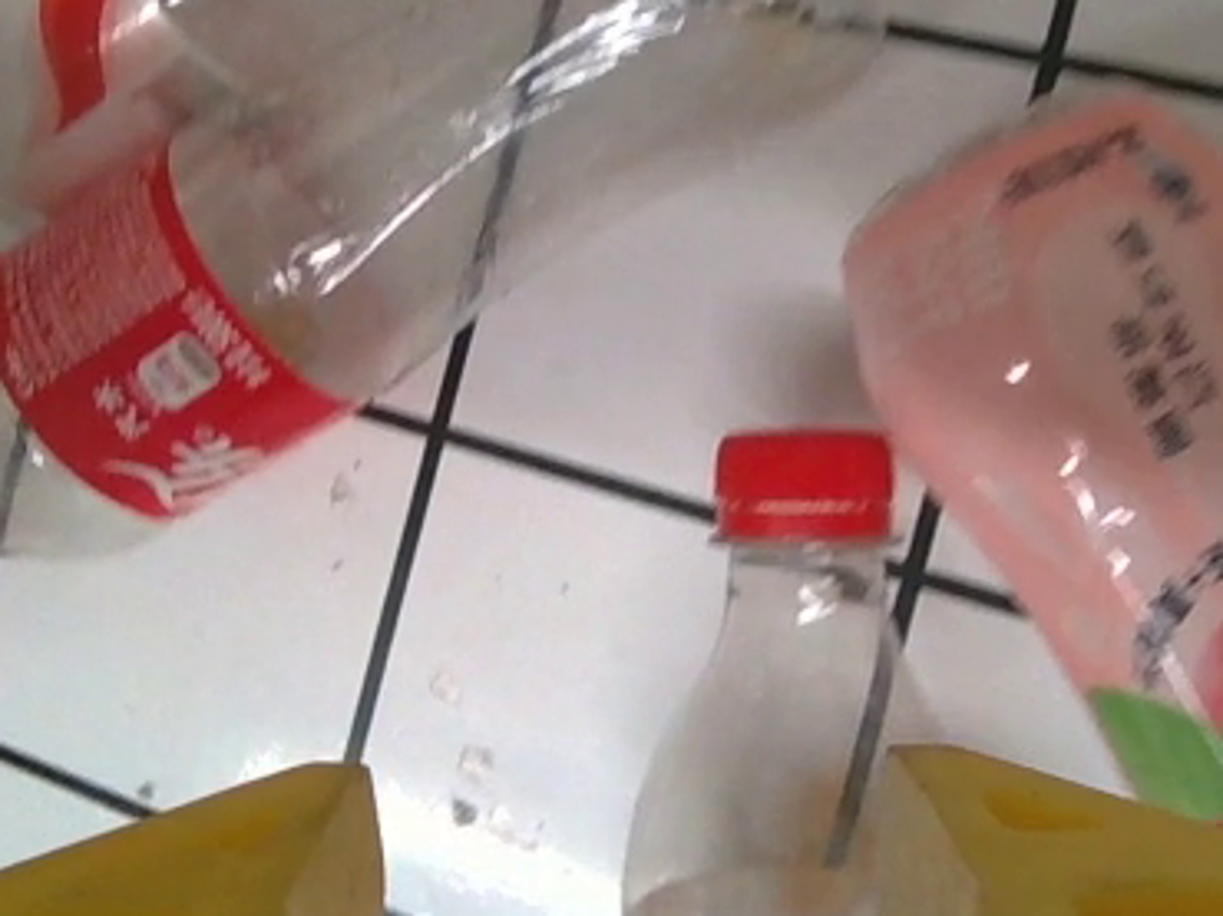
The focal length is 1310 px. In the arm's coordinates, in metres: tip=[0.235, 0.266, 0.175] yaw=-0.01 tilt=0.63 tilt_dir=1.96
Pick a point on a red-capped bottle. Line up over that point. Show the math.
Red-capped bottle: pixel (785, 762)
Spot straight below the gripper: (847, 619)
Gap right in the picture ≈ -0.012 m
Gap up in the picture ≈ -0.025 m
Picture right, in the arm's axes = (cos(yaw), sin(yaw)) = (cos(-0.01), sin(-0.01)) = (1.000, -0.010)
Picture up, in the arm's axes = (-sin(yaw), cos(yaw)) = (0.010, 1.000)
Move = gap right * picture right + gap up * picture up = -0.012 * (1.000, -0.010) + (-0.025) * (0.010, 1.000) = (-0.012, -0.025) m
Goal = tip + move = (0.235, 0.266) + (-0.012, -0.025) = (0.223, 0.241) m
Distance to move = sqrt((-0.012)^2 + (-0.025)^2) = 0.028 m
Lined up to begin with (within 0.02 m)? 0.028 >= 0.02, so no
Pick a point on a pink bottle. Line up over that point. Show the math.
Pink bottle: pixel (1191, 497)
Spot straight below the gripper: (847, 619)
Gap right in the picture ≈ 0.053 m
Gap up in the picture ≈ 0.022 m
Picture right, in the arm's axes = (cos(yaw), sin(yaw)) = (cos(-0.01), sin(-0.01)) = (1.000, -0.010)
Picture up, in the arm's axes = (-sin(yaw), cos(yaw)) = (0.010, 1.000)
Move = gap right * picture right + gap up * picture up = 0.053 * (1.000, -0.010) + 0.022 * (0.010, 1.000) = (0.053, 0.021) m
Goal = tip + move = (0.235, 0.266) + (0.053, 0.021) = (0.288, 0.287) m
Distance to move = sqrt(0.053^2 + 0.021^2) = 0.057 m
Lined up to begin with (within 0.02 m)? 0.057 >= 0.02, so no
